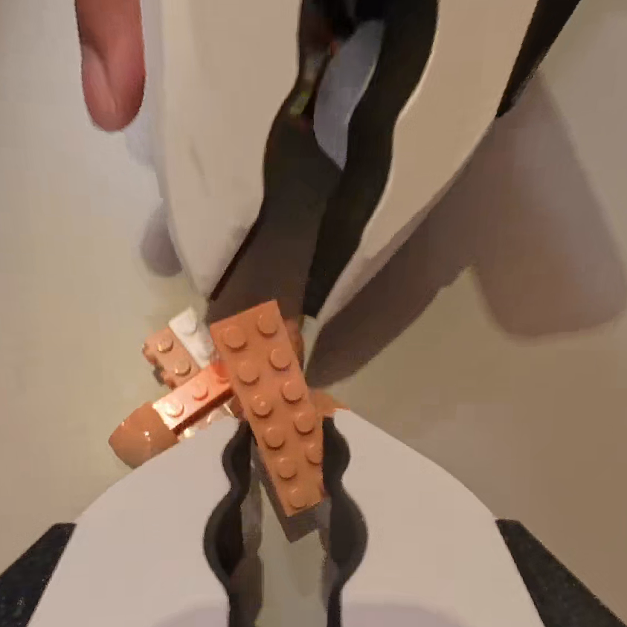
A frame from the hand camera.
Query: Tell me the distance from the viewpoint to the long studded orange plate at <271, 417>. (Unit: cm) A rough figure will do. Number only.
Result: 14
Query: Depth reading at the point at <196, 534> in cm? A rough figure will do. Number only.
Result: 9
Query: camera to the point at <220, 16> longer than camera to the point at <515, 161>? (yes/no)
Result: no
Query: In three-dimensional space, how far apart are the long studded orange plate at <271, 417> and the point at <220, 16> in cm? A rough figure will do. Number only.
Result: 7
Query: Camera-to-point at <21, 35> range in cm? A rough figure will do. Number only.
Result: 21
